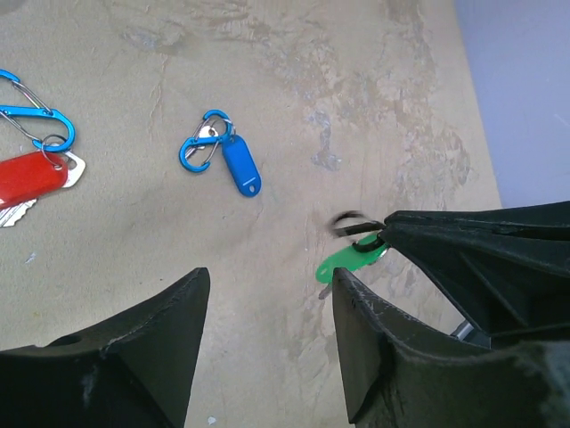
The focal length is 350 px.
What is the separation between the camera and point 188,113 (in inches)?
9.65

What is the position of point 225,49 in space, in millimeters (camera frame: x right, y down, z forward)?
(-50, -130, 268)

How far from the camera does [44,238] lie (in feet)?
0.62

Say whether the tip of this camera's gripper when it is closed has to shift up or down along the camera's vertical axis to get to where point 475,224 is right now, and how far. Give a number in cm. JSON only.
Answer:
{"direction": "up", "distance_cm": 2.1}

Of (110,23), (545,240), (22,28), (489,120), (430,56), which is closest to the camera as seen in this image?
(545,240)

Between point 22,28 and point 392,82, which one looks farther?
point 392,82

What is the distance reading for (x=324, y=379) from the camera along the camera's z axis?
29.8cm

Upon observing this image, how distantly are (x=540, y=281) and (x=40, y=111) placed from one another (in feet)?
0.86

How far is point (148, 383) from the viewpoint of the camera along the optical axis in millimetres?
81

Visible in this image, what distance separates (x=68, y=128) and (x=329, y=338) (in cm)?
25.1

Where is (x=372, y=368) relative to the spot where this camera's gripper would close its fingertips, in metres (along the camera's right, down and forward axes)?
(0.027, 0.010, -0.069)

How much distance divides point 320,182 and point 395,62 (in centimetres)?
20.2

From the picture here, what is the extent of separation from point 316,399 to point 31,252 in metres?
0.24

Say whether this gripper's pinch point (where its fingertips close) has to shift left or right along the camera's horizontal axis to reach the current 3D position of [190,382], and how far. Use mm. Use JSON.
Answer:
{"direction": "left", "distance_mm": 26}

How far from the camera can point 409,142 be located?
408mm

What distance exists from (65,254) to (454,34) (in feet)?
1.86

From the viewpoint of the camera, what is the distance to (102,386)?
0.06 metres

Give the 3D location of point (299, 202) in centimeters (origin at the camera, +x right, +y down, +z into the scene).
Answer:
(0.9, -1.2, 29.9)

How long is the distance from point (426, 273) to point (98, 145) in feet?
0.67

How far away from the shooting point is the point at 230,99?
267 mm

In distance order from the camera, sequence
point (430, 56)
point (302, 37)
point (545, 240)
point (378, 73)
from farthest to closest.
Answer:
point (430, 56) > point (378, 73) > point (302, 37) > point (545, 240)

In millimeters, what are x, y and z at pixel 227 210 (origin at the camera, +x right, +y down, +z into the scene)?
(-46, -5, 257)

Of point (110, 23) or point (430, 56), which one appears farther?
point (430, 56)

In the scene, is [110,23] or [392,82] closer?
[110,23]

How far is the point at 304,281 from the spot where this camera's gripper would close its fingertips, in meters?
0.15

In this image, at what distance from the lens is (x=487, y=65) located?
1.733 ft

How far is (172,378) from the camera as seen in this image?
9.8 cm
